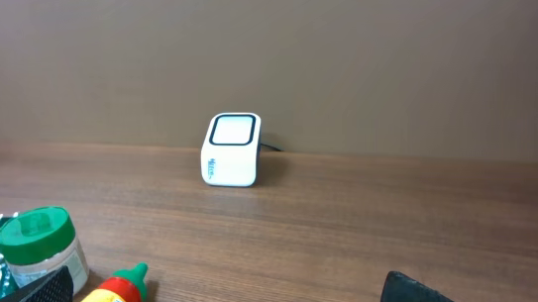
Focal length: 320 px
(1) For horizontal centring in the photo, must the green ribbed cap at (35, 236) travel left or right?
Solution: right
(2) Gripper fingertips to the ribbed green nozzle, straight line: at most 13 cm?
Solution: no
